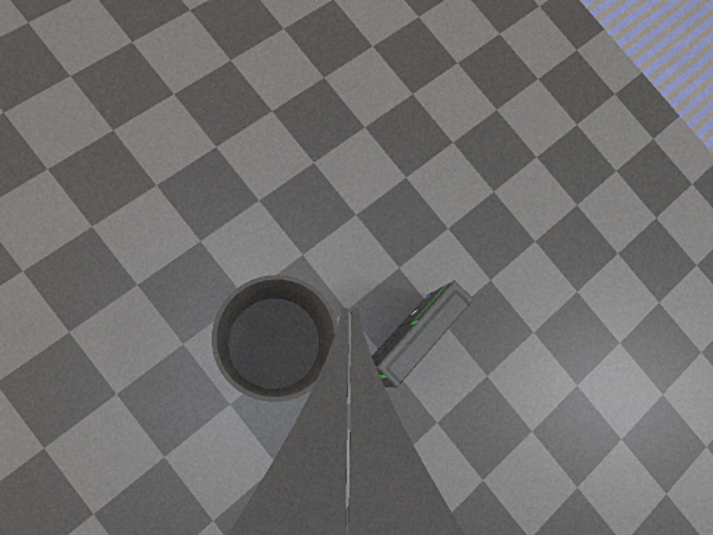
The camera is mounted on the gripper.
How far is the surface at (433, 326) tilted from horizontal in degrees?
roughly 0 degrees
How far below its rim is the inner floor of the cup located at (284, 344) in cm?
roughly 4 centimetres
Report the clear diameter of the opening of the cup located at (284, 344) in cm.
roughly 5 centimetres
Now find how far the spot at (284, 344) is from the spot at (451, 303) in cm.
roughly 9 centimetres
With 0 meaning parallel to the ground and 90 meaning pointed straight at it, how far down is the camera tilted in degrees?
roughly 74 degrees
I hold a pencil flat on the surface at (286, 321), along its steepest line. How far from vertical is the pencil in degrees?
roughly 90 degrees
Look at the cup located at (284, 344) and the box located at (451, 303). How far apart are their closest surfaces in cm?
roughly 2 centimetres
